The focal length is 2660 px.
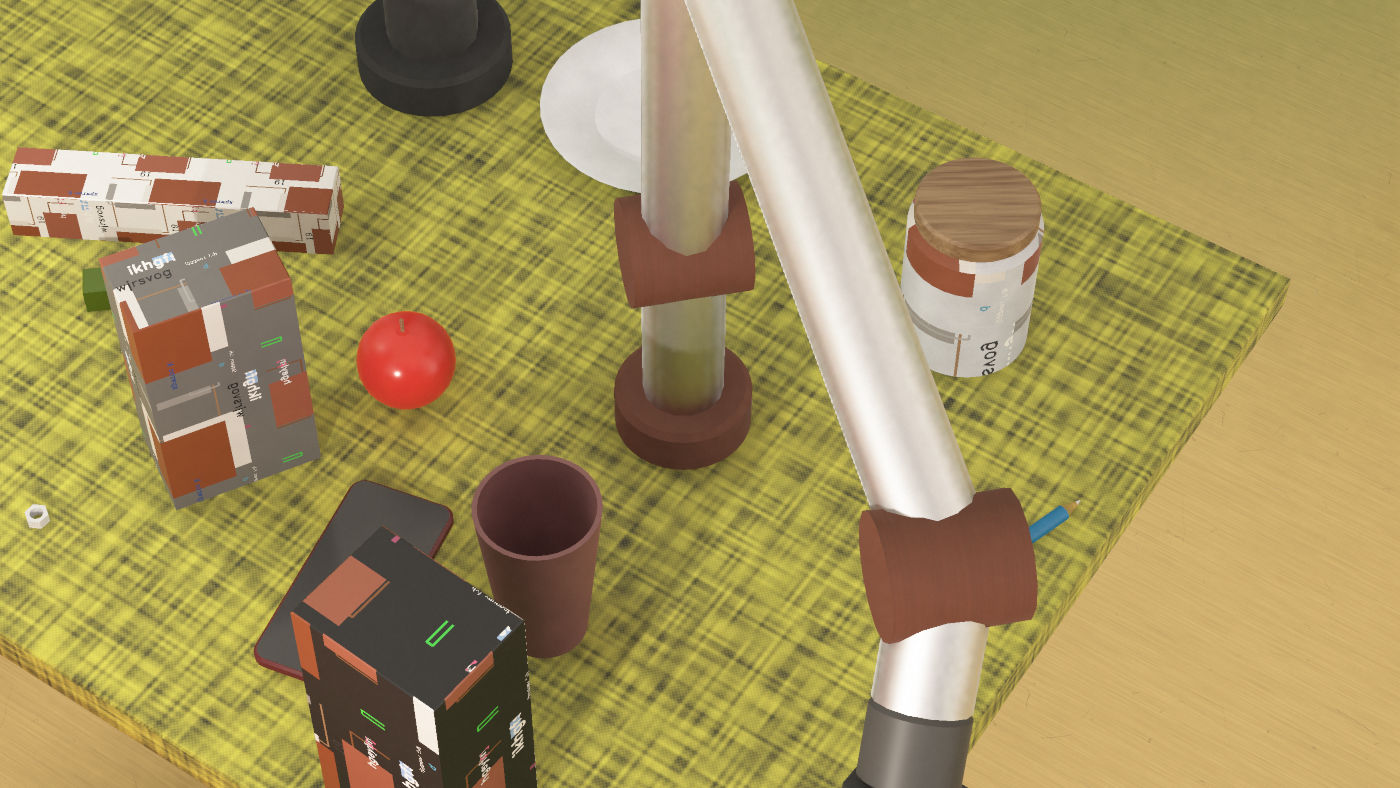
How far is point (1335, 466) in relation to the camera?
2427 mm

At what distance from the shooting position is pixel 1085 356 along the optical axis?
1.705 metres

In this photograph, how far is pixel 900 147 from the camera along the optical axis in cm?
182.1

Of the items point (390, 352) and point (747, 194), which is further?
point (747, 194)

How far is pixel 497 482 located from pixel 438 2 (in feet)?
1.379

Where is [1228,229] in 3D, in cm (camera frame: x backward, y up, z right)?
(-260.9, 16.1, 51.8)

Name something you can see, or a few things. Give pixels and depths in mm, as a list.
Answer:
- box (213, 356): 1536 mm
- nut (34, 512): 1617 mm

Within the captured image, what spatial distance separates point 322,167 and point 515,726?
48.6 cm

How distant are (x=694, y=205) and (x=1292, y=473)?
110.2 cm

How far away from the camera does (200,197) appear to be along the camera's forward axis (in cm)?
173.1

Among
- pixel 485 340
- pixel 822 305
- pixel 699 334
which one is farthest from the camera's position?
pixel 485 340

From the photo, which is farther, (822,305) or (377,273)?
(377,273)

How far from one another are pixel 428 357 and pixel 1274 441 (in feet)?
3.502

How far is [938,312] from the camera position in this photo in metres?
1.646

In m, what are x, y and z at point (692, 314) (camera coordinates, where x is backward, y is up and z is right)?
(-1.554, 0.046, -0.004)

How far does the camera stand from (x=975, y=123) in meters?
2.698

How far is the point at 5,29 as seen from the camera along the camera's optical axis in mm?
1887

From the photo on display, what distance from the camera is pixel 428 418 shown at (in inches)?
65.72
